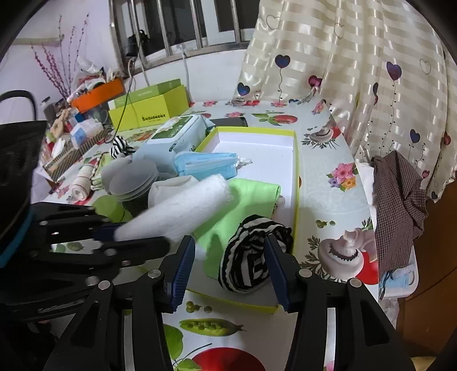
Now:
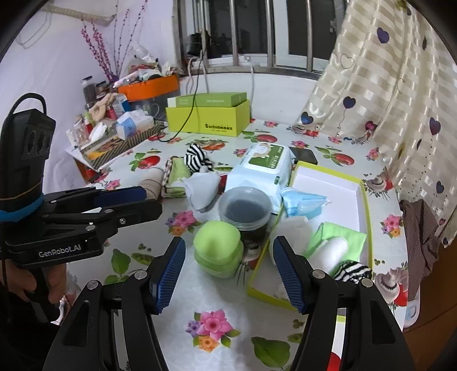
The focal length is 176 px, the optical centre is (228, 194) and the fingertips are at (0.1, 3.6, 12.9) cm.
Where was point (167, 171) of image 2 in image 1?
[95, 166]
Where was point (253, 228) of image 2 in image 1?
[134, 196]
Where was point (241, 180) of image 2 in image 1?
[142, 156]
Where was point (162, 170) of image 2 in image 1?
[92, 166]
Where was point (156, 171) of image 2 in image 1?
[86, 168]
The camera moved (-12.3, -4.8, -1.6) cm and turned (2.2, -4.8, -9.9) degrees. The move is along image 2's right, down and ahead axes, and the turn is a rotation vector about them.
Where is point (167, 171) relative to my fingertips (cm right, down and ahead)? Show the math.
In image 1: (95, 166)
Lens distortion: too large to triangulate
Estimated depth ≈ 33.8 cm
Right of the camera ≈ -12.2 cm
Down from the camera ≈ -4.5 cm
From the fingertips = (right, down, depth) − fingertips = (-12.2, -4.5, 33.8) − (0.1, 3.6, 12.9) = (-12.3, -8.1, 20.9) cm
Between the fingers? no
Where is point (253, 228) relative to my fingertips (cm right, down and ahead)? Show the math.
In image 1: (134, 196)
Lens distortion: too large to triangulate
Estimated depth ≈ 20.6 cm
Right of the camera = (x − centre x) × depth / focal length = (253 − 228) × 20.6 / 176 = 2.9 cm
Down from the camera = (y − centre y) × depth / focal length = (228 − 194) × 20.6 / 176 = 4.0 cm
From the fingertips = (right, down, depth) − fingertips = (2.9, 4.0, 20.6) − (0.1, 3.6, 12.9) = (2.8, 0.4, 7.7) cm
Between the fingers? no
